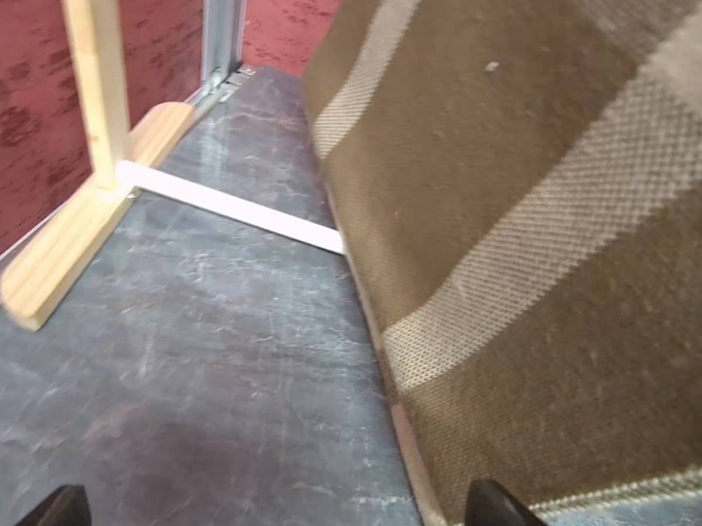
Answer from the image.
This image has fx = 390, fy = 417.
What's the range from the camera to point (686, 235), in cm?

11.6 cm

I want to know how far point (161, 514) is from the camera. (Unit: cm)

15.5 cm

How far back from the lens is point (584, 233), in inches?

5.4 in

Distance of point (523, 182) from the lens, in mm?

155 mm

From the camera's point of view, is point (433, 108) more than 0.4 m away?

Nope

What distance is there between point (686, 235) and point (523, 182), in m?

0.049 m

